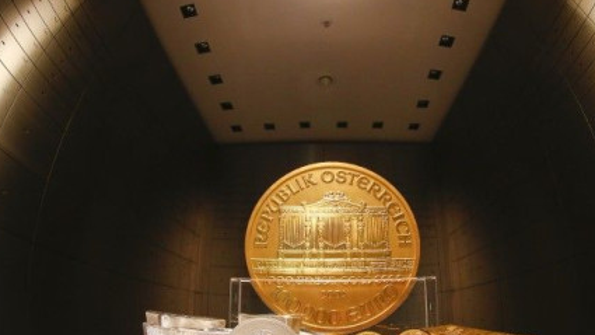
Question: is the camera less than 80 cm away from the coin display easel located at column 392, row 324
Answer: No

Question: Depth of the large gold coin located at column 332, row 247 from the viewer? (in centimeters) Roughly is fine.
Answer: 128

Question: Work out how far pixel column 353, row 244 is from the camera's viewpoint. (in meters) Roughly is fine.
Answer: 1.27

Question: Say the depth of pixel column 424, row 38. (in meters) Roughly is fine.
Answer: 1.11

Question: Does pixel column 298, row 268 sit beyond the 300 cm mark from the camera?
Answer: No

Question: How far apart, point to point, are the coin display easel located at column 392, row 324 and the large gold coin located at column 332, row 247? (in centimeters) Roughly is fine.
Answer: 21

